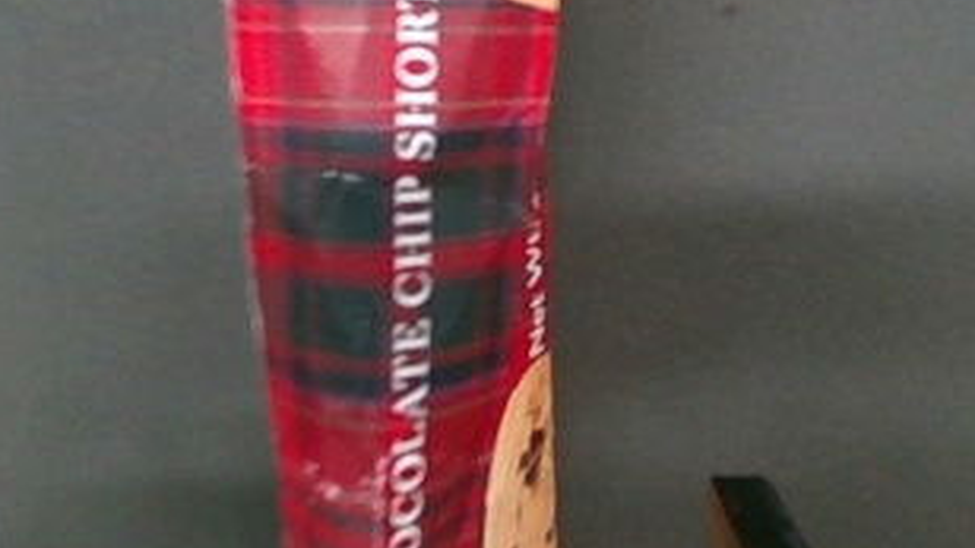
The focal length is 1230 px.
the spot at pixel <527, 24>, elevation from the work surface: 89mm
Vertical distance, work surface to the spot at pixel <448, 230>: 92mm
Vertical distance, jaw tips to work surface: 61mm
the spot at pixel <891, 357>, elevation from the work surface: 0mm
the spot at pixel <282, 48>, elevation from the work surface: 91mm
